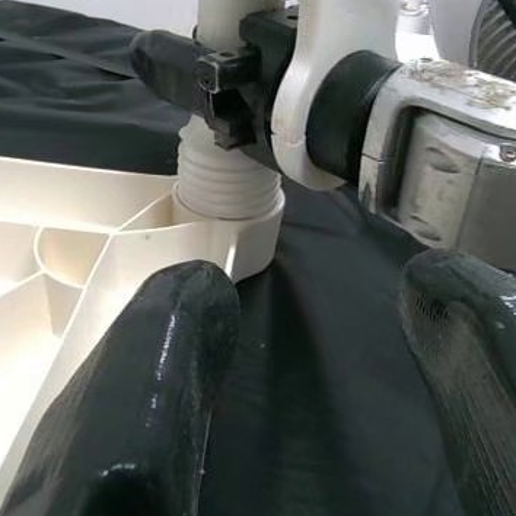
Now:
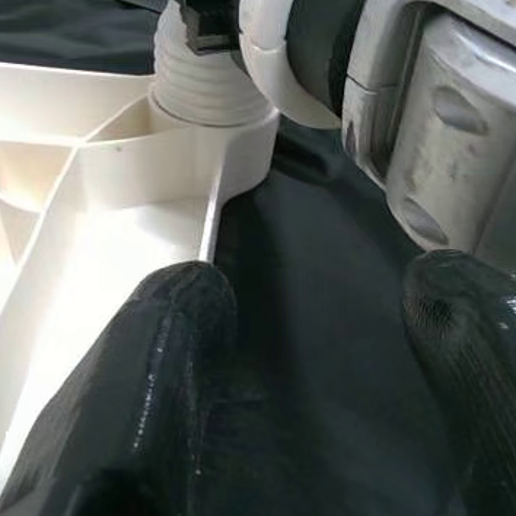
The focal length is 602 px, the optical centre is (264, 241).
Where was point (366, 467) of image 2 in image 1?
[393, 450]
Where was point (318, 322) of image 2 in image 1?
[351, 346]
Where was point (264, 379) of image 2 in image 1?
[311, 385]
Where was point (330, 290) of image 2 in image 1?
[359, 322]
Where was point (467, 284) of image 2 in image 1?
on the gripper
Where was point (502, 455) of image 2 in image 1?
on the gripper
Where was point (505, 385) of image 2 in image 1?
on the gripper
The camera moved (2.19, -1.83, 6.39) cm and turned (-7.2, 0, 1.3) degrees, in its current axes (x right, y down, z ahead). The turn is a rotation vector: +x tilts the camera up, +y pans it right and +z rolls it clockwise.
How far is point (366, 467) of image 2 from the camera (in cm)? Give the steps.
Match in image 1: (393, 450)
Lens distortion: small
With the camera's turn undone = (393, 450) rotated by (7.2, 0, -1.3) degrees = (392, 366)
Disparity in y = 366 − 467 = -101 px
Pixels from centre = 366 − 241 = 125 px
Depth = (focal length × move down − pixels from centre × move ahead) ÷ disparity = (602 × (-1.83) − 125 × 6.39) ÷ (-101) = (-1101.66 − 798.75) ÷ (-101) = -1900.41 ÷ (-101) = 18.8 cm
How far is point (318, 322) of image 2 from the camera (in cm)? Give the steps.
Match in image 1: (351, 346)
Lens distortion: small
With the camera's turn undone = (351, 346) rotated by (7.2, 0, -1.3) degrees = (351, 267)
Disparity in y = 267 − 322 = -55 px
Pixels from centre = 267 − 241 = 26 px
Depth = (focal length × move down − pixels from centre × move ahead) ÷ disparity = (602 × (-1.83) − 26 × 6.39) ÷ (-55) = (-1101.66 − 166.14) ÷ (-55) = -1267.8 ÷ (-55) = 23.1 cm
